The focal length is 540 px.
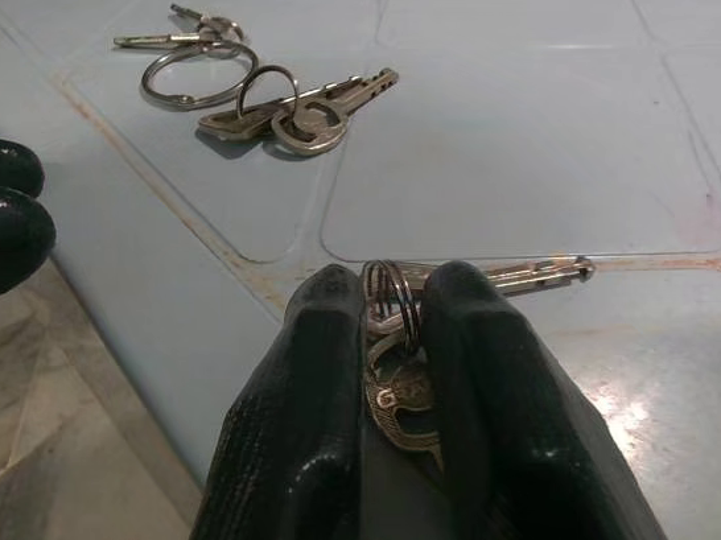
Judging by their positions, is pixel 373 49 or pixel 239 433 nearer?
pixel 239 433

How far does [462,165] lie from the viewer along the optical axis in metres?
0.14

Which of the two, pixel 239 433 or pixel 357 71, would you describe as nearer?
pixel 239 433

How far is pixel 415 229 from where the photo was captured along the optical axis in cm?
12.8

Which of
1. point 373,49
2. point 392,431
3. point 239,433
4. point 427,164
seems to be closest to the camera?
point 239,433

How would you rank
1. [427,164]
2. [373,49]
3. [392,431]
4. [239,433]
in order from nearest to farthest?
[239,433] → [392,431] → [427,164] → [373,49]

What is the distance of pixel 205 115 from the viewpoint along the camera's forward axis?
0.550ft

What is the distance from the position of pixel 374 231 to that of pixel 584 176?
5.6 cm

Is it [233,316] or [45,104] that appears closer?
[233,316]

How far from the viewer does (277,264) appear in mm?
123

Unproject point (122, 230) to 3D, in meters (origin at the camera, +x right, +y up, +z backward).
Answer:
(-0.060, 0.010, -0.134)

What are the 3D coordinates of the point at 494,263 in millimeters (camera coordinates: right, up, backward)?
(30, 2, -119)

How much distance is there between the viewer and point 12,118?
0.17m

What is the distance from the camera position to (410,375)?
0.11m

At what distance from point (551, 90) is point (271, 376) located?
0.14 metres

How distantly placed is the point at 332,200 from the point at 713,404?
3.64 inches

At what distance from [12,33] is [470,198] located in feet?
0.69

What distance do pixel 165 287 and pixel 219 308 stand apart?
0.01 meters

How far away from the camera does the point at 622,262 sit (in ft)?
0.39

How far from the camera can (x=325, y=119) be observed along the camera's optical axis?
15.9cm

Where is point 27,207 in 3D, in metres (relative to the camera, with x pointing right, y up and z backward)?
(-0.058, 0.011, -0.091)

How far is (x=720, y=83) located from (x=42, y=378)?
0.647 feet

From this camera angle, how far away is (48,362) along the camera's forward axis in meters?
0.11
